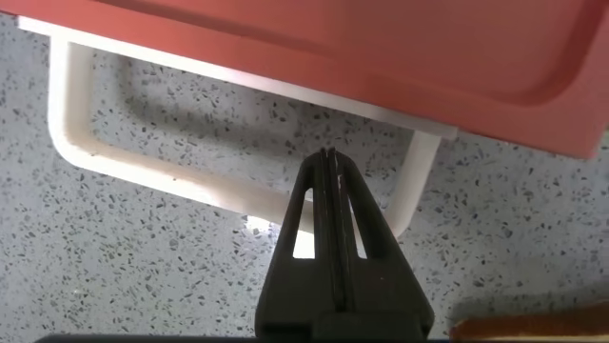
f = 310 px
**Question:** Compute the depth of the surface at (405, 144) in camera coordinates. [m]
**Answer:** 0.153 m

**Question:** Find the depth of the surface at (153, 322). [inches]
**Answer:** 7.6 in

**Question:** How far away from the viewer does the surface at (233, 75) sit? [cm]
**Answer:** 9.7 cm

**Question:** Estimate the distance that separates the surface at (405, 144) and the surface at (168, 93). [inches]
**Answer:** 4.9 in

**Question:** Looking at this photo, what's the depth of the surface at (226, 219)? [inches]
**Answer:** 6.8 in

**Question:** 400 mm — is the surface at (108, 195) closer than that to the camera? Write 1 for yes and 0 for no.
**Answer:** 1

